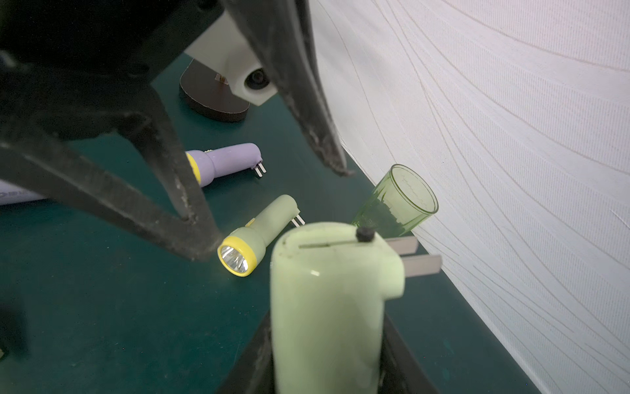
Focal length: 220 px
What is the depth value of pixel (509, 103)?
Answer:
14.5 in
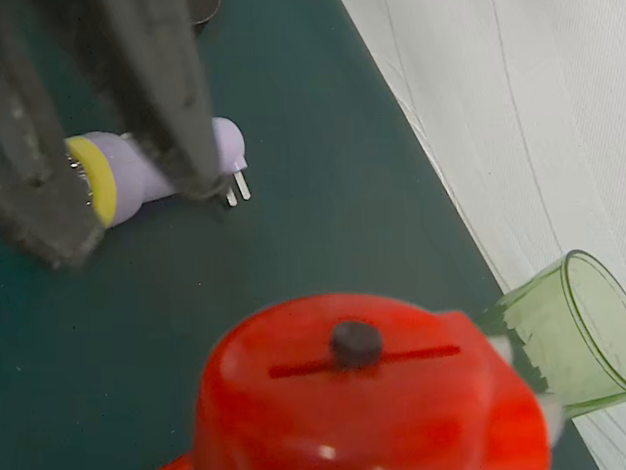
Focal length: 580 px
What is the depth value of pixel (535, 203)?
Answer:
21.8 in
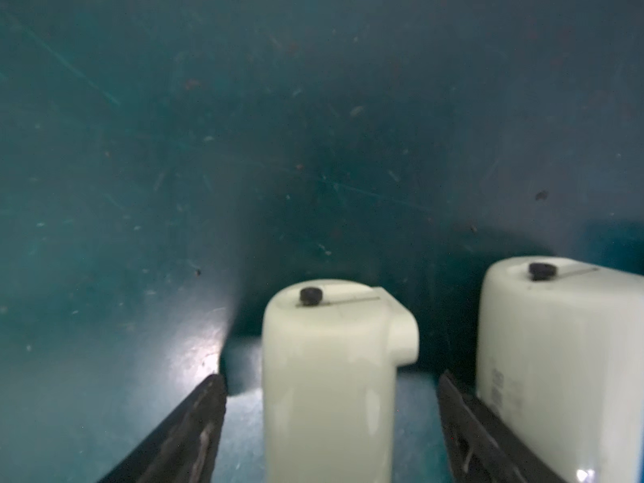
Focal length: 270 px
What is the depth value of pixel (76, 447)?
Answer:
4.2 in
